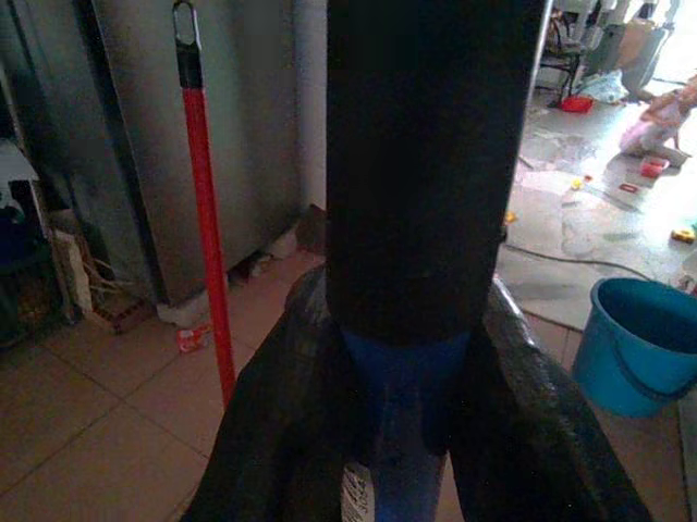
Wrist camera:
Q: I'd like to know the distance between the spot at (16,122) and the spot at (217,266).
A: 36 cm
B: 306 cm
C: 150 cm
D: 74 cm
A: D
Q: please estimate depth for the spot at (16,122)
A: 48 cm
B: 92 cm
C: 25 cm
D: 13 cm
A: B
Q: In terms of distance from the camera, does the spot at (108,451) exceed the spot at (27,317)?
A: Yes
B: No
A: B
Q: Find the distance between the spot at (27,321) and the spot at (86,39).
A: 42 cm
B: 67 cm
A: B
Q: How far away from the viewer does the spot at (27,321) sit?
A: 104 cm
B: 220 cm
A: A
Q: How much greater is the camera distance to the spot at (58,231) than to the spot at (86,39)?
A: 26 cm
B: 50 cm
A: A
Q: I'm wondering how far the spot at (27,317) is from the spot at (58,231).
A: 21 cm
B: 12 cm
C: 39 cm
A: A
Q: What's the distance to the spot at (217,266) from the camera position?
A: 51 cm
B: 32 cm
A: A
